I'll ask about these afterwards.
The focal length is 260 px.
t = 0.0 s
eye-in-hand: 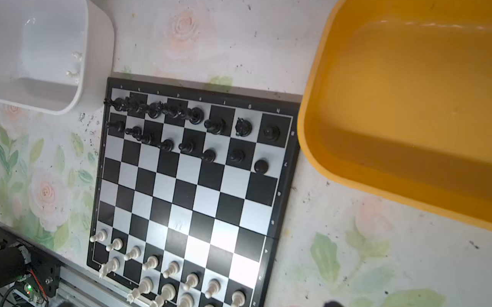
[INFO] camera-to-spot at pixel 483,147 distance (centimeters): 26.8
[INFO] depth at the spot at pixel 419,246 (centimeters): 28.2
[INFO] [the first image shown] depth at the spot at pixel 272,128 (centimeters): 29.2
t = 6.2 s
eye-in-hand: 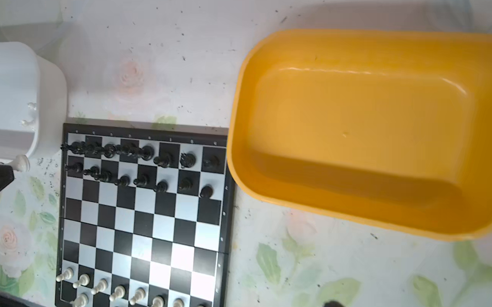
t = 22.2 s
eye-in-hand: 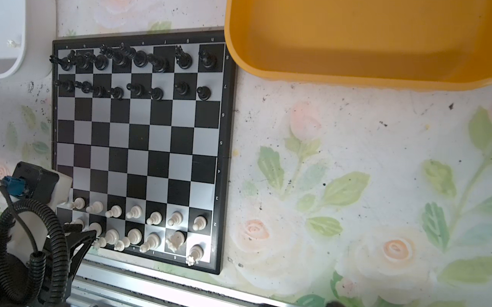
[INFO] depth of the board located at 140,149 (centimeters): 33.1
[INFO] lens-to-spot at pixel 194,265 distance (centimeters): 32.4
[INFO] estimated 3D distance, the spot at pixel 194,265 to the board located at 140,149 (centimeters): 16.2
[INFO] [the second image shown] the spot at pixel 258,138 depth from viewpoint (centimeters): 33.7
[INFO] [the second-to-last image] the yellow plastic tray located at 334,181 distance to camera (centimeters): 32.6
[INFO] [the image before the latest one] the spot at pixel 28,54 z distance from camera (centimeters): 32.5
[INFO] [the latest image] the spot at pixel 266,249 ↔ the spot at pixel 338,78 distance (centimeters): 19.9
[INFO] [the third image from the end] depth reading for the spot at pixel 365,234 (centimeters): 29.2
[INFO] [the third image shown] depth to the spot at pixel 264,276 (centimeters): 33.0
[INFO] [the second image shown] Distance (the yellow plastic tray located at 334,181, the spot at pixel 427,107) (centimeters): 11.6
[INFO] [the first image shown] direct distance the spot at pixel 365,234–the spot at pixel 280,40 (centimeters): 21.8
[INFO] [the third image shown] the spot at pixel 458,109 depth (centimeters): 30.4
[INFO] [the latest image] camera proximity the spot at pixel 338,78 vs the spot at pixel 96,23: spot at pixel 338,78
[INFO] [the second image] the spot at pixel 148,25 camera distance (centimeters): 36.3
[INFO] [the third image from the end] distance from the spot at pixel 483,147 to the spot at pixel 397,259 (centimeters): 12.0
